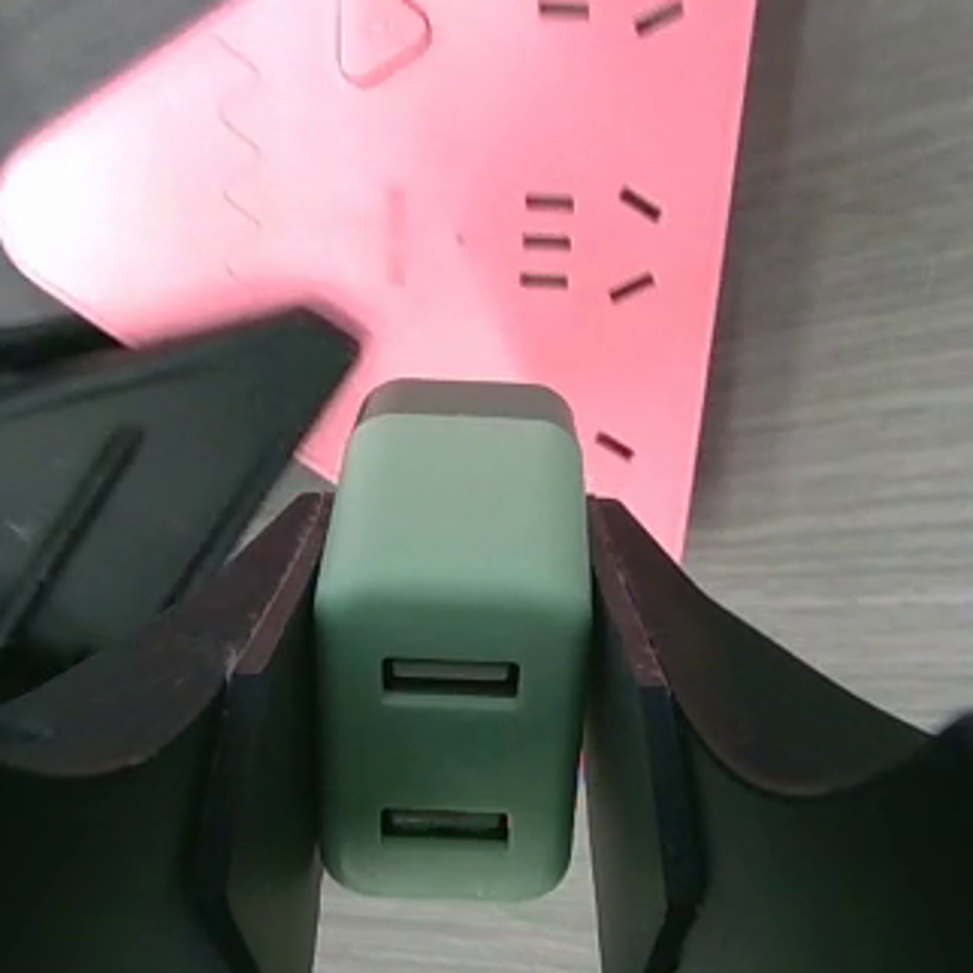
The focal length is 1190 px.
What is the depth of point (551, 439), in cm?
12.6
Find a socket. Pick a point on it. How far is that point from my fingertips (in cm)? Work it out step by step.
Where the fingertips would meet: at (459, 525), depth ≈ 14.9 cm
Socket: at (454, 134), depth ≈ 17.9 cm
Ahead = object depth - fingertip depth = 17.9 - 14.9 = 3.0 cm
Right of the fingertips ≈ -0.1 cm
Down from the fingertips ≈ -5.5 cm
Total distance = √(ahead² + right² + down²) = √(3.0² + (-0.1)² + (-5.5)²) = 6.3 cm
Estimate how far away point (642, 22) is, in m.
0.175
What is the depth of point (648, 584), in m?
0.110
